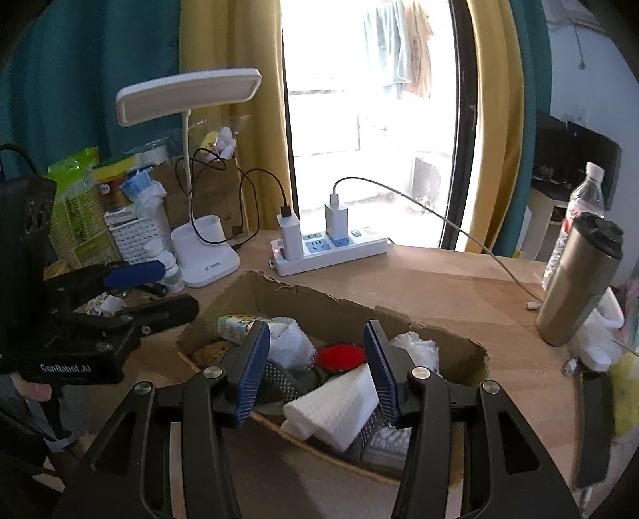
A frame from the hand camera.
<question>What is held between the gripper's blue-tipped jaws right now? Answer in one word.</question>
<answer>Nothing</answer>
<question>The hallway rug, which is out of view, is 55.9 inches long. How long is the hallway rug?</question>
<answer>55.9 inches</answer>
<question>Depth estimate for the spot at <332, 407>, please. [mm] A rough figure will do. Tell me briefly.</question>
<answer>Estimated at 143 millimeters.</answer>
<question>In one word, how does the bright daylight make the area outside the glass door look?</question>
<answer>Overexposed</answer>
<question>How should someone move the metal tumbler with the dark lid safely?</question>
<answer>Grip it firmly around the body and keep it upright in case there is liquid inside.</answer>
<question>In terms of distance to the camera, which is greater: point <437, 252> or the spot at <342, 358>? Tell me briefly.</question>
<answer>Point <437, 252> sits farther back.</answer>
<question>Say how far the power strip at <332, 250> is from the spot at <342, 358>. [mm] A rough figure will do. Tell me briefly.</question>
<answer>That's roughly 205 millimeters.</answer>
